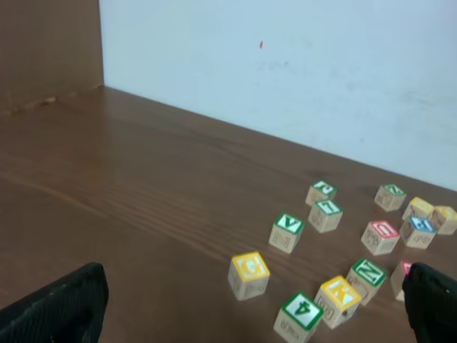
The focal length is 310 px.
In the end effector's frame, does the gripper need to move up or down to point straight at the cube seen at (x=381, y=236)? It's down in the gripper's frame.
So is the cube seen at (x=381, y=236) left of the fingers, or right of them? I'm going with right.
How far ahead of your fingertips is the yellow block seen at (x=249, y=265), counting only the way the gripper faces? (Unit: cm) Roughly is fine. Approx. 16 cm.
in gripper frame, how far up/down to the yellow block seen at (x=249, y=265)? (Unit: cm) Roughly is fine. It's 14 cm down in the gripper's frame.
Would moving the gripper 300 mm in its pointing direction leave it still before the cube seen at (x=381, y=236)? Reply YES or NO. NO
